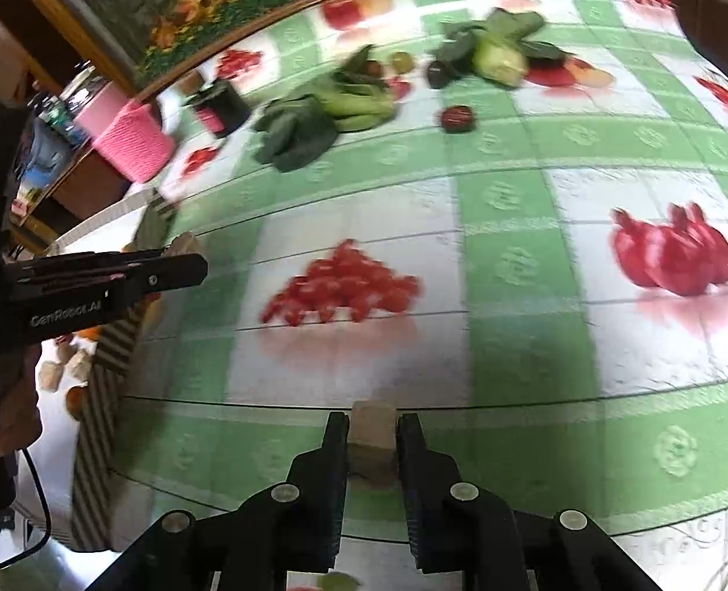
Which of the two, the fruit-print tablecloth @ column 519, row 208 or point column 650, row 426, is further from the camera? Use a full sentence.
Comparing how far the fruit-print tablecloth @ column 519, row 208 and point column 650, row 426 are from the camera, the farther is the fruit-print tablecloth @ column 519, row 208.
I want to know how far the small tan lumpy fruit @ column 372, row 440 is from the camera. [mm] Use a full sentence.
Seen from the camera, the small tan lumpy fruit @ column 372, row 440 lies at a depth of 102 mm.
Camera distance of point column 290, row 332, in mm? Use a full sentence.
Point column 290, row 332 appears at a camera distance of 198 mm.
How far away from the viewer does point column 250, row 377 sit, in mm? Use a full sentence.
The distance between the lens and point column 250, row 377 is 194 mm.
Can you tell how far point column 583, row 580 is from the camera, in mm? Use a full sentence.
The distance from the camera to point column 583, row 580 is 39 mm.
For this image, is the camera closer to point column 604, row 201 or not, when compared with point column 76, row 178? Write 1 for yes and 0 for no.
1
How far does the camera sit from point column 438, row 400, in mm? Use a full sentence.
Measured from the camera, point column 438, row 400 is 153 mm away.
